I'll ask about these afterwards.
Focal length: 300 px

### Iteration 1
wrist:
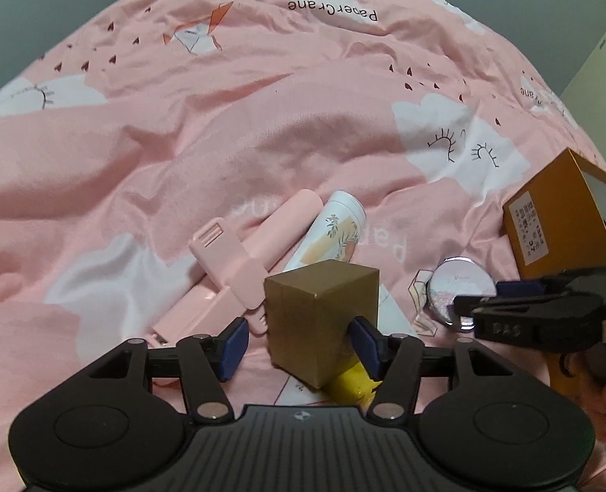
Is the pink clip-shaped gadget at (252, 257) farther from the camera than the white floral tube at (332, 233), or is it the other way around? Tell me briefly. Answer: The white floral tube is the farther one.

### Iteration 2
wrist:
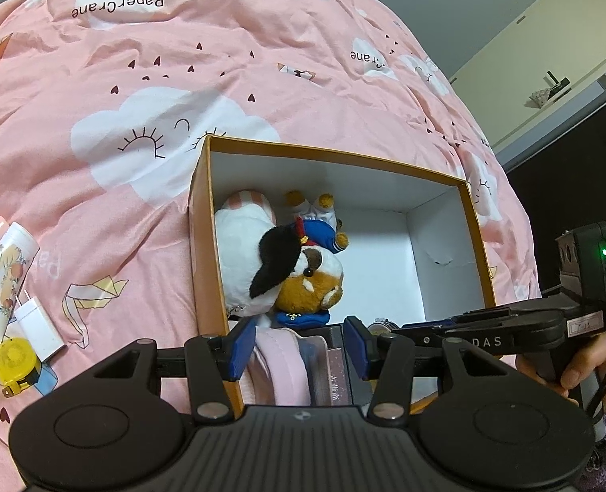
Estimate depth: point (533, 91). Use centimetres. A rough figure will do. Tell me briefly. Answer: Its depth is about 141 cm.
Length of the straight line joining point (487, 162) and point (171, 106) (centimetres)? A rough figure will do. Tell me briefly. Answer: It comes to 58 cm.
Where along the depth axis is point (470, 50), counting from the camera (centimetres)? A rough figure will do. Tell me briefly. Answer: Depth: 179 cm.
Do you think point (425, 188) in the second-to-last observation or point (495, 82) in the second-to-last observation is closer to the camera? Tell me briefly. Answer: point (425, 188) in the second-to-last observation
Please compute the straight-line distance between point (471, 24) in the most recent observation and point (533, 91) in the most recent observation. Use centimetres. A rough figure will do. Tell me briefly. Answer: ~71 cm
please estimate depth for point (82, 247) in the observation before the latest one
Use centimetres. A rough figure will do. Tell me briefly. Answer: The camera is 16 cm from point (82, 247) in the observation before the latest one.
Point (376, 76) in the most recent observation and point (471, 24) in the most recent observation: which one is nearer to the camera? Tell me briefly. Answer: Point (376, 76) in the most recent observation sits closer.
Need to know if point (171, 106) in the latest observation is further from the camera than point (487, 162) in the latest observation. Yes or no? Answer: No
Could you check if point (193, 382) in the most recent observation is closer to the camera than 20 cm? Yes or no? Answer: Yes
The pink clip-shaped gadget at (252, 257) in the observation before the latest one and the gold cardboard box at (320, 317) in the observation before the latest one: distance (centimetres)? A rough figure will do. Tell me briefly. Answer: About 6 cm.
